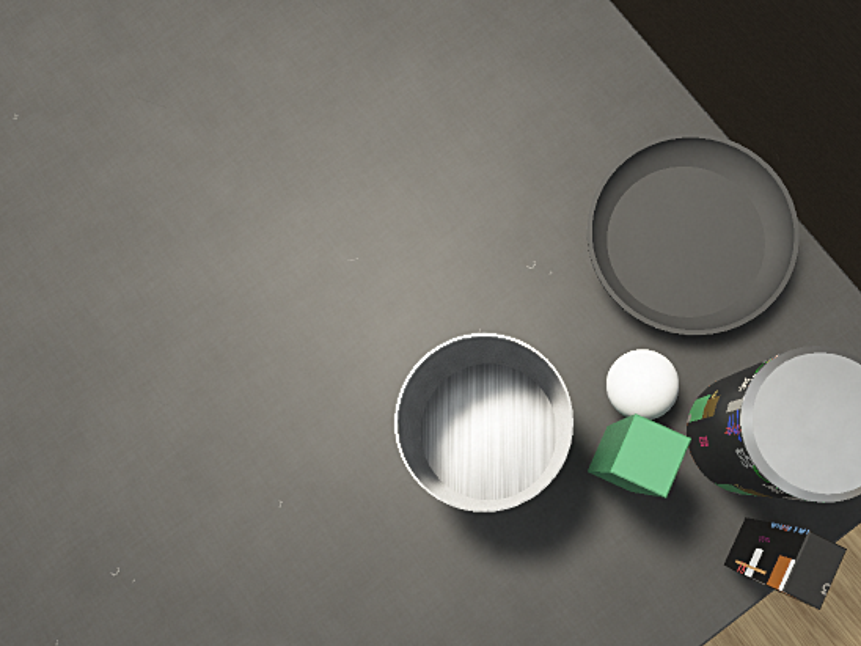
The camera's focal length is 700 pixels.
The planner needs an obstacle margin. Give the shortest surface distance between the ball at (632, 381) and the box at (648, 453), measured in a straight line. Approx. 0.8 centimeters
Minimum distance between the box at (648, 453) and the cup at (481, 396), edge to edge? Approx. 2.2 centimeters
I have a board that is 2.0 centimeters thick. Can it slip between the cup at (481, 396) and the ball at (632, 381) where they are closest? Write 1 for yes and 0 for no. 1
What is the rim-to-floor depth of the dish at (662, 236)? Approx. 1.6 centimeters
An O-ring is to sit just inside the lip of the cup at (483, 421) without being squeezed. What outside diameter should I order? Approx. 8.7 centimeters
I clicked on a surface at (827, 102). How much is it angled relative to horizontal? Approx. 90°
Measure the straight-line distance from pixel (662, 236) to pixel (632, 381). Approx. 10.8 centimeters
